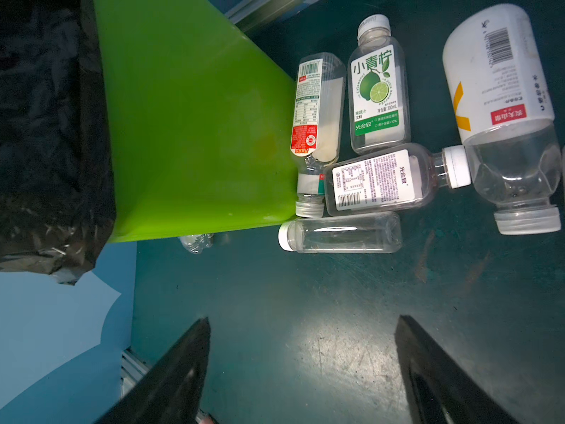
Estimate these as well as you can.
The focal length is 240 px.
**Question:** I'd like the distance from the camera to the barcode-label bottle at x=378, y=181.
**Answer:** 265 mm.

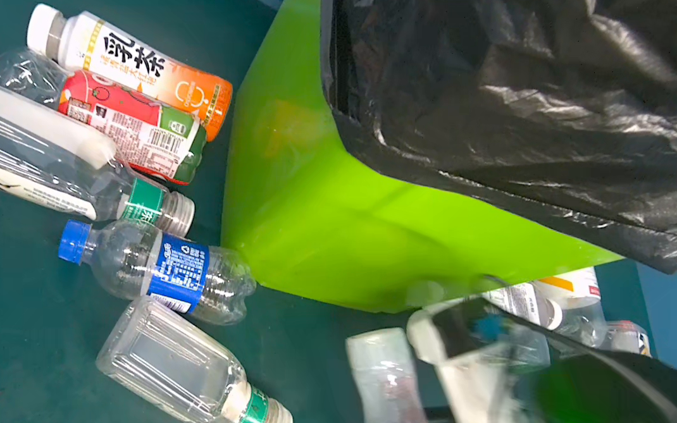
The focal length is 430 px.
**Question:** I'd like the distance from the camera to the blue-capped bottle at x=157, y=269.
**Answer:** 298 mm.

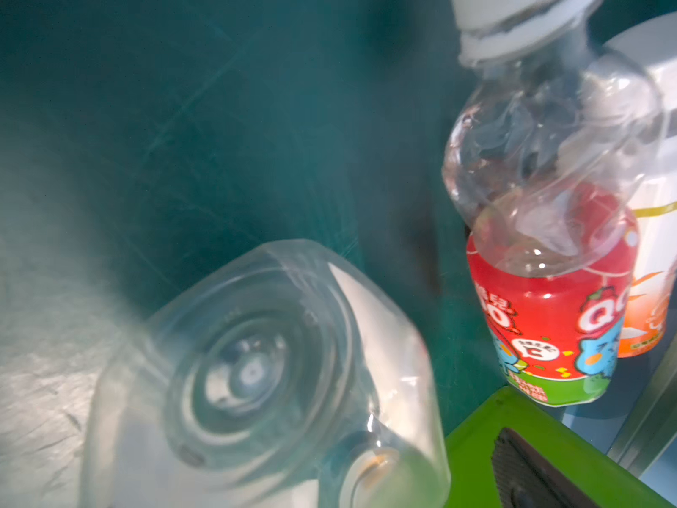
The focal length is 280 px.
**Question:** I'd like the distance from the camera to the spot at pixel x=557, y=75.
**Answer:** 79 mm.

